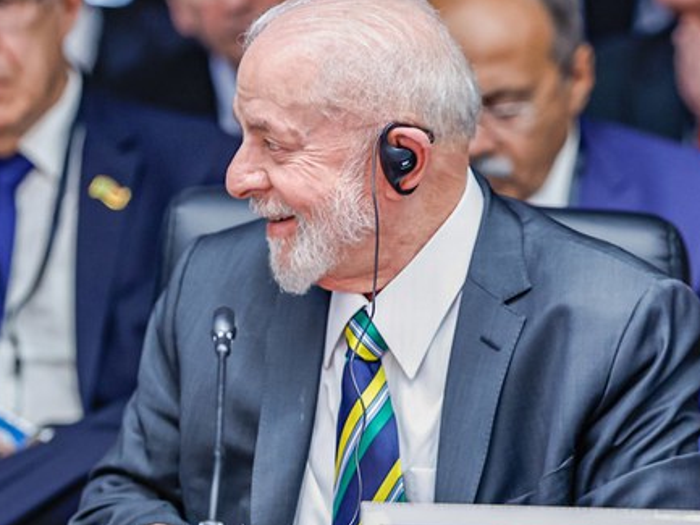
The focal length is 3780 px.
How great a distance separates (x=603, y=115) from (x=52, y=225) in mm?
1291

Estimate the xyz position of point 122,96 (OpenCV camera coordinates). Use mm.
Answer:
(-543, -396, 8994)

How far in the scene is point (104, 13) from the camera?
29.6 feet

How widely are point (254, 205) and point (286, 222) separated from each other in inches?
3.9

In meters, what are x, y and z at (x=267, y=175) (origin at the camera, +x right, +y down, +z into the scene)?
(-0.11, -0.12, 5.13)

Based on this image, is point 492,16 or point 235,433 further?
point 492,16

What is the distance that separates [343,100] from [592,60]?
3717mm

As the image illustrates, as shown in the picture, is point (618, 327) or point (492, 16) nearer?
point (618, 327)

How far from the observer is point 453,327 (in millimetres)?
5143

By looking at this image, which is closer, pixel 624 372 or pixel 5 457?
pixel 624 372

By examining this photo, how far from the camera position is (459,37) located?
8.34m

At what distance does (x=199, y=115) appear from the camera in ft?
29.3

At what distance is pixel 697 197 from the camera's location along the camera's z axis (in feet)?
26.6

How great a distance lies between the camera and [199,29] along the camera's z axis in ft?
29.5

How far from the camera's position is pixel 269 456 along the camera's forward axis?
16.7 ft

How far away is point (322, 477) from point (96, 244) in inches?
133

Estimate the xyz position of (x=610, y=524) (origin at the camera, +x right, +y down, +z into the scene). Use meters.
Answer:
(0.25, 0.25, 3.61)

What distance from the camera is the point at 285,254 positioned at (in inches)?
201

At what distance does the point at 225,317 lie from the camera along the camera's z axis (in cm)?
419

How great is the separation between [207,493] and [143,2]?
154 inches

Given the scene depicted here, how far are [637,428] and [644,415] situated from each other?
0.8 inches
